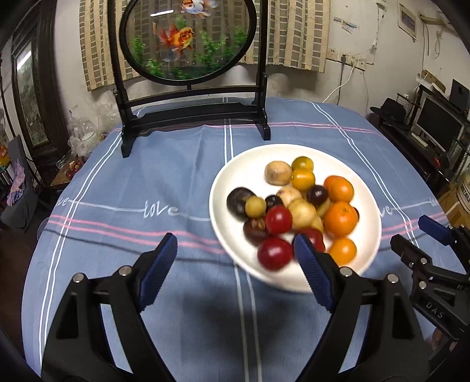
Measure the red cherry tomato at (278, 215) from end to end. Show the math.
Actual span ~ 3.2 cm
Endpoints: (278, 205), (278, 234)
Apparent span = 234 - 205 = 29 px
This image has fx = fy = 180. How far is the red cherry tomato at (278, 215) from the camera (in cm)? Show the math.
Distance from the camera = focal length * actual span / apparent span = 180 * 3.2 / 29 = 19.9 cm
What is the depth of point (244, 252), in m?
0.200
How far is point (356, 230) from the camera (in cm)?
22.0
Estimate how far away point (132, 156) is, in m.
0.360
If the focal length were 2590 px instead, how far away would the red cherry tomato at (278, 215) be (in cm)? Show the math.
Distance from the camera = focal length * actual span / apparent span = 2590 * 3.2 / 29 = 285.8 cm
